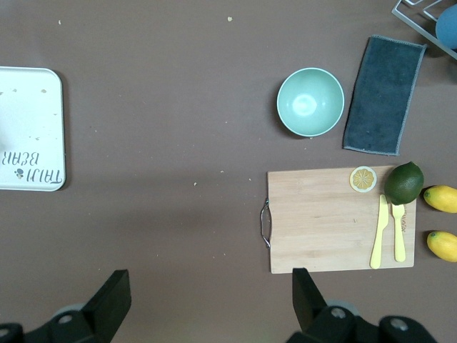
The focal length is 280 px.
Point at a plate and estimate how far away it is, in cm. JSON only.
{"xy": [32, 150], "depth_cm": 61.1}
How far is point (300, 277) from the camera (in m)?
0.135
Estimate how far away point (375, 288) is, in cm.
64.5
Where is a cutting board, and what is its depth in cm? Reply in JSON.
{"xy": [324, 221], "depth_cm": 61.4}
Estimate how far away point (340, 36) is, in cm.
57.6
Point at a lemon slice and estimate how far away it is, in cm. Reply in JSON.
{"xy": [362, 179], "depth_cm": 59.9}
